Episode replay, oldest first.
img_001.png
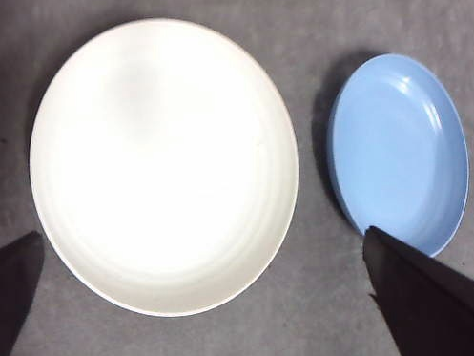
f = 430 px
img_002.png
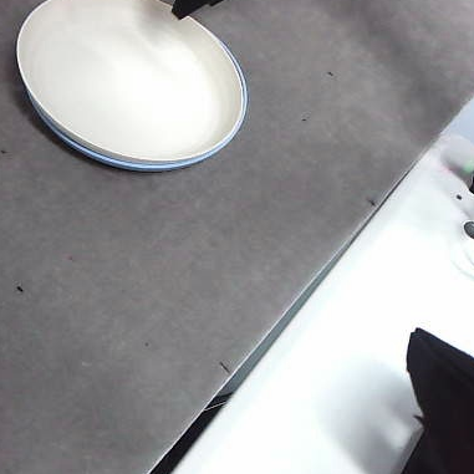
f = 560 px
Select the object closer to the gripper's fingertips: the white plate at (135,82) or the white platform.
the white platform

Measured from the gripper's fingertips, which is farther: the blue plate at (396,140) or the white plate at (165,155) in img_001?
the blue plate

